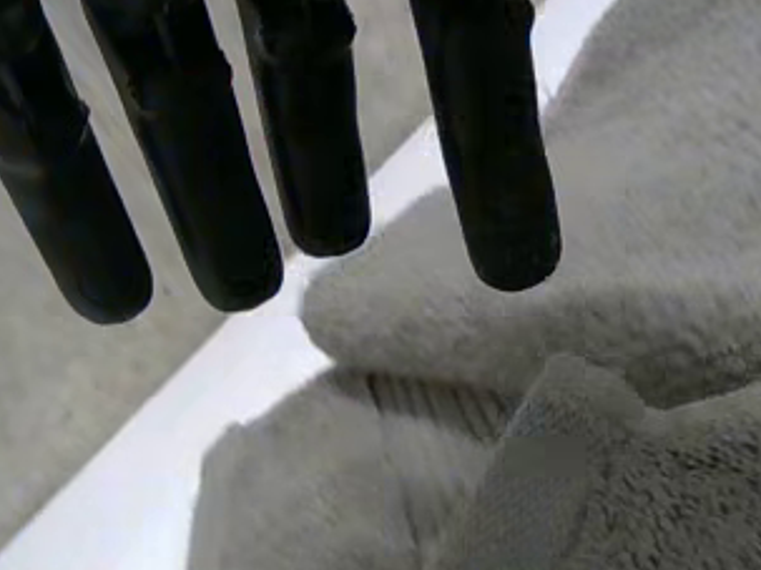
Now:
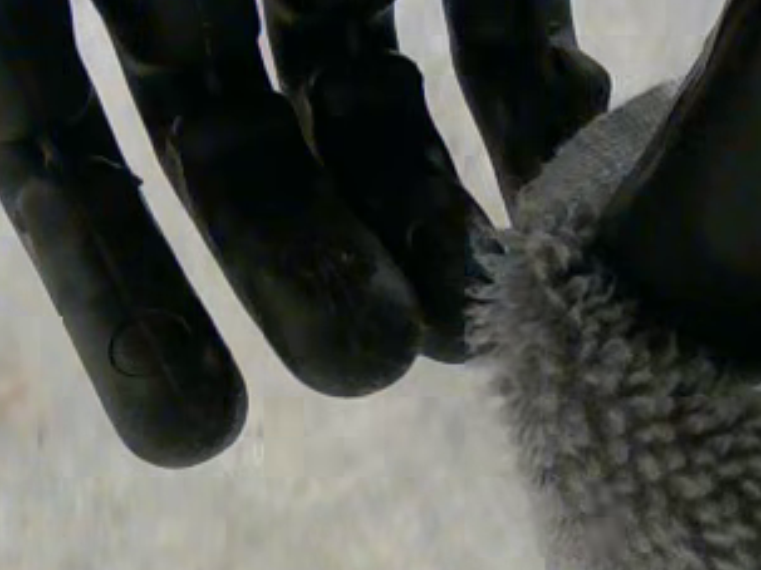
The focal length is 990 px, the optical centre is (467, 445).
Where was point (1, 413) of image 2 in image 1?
out of view
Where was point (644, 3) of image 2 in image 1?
out of view
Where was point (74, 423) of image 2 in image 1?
out of view
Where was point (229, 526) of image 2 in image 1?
out of view
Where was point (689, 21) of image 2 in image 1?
out of view
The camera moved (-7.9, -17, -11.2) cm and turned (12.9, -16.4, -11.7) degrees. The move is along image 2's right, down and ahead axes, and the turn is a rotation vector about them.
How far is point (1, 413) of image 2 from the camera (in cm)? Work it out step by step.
Same point in image 1: out of view, so can't triangulate
Depth: about 55.2 cm
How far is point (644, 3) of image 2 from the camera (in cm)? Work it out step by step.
Same point in image 1: out of view, so can't triangulate
Depth: about 74.7 cm
